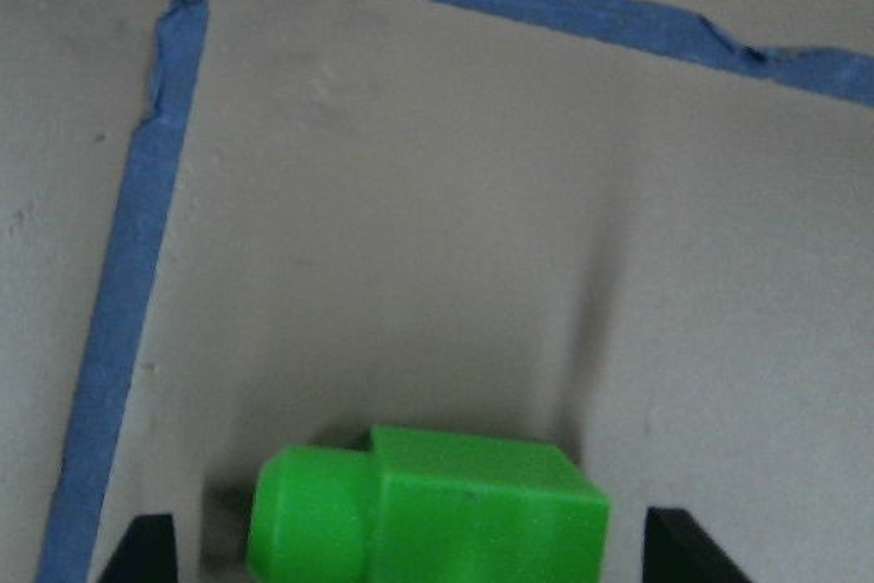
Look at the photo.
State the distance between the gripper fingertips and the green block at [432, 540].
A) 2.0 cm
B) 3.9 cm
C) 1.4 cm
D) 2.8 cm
B)

